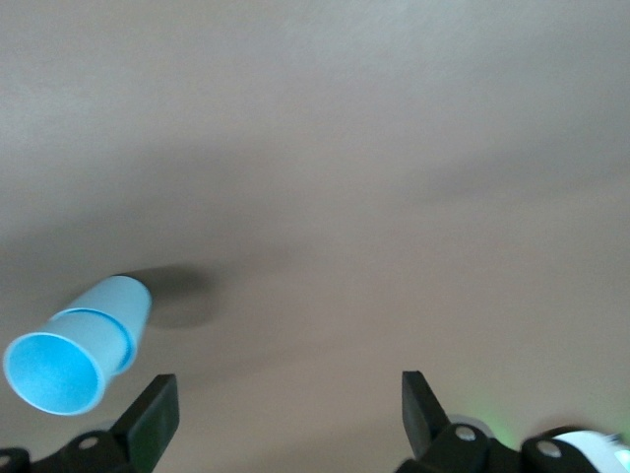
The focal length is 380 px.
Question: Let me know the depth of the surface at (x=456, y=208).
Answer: 39.8 cm.

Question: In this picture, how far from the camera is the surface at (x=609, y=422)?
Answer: 55.1 cm.

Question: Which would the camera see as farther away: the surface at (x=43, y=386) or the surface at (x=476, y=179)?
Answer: The surface at (x=476, y=179).

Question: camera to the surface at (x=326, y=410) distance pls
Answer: 49.1 cm.

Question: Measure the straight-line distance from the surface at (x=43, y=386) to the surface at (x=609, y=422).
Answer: 70.6 cm.

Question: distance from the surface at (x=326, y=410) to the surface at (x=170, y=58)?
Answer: 43.4 cm.

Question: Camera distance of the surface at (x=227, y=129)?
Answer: 34.9 cm.

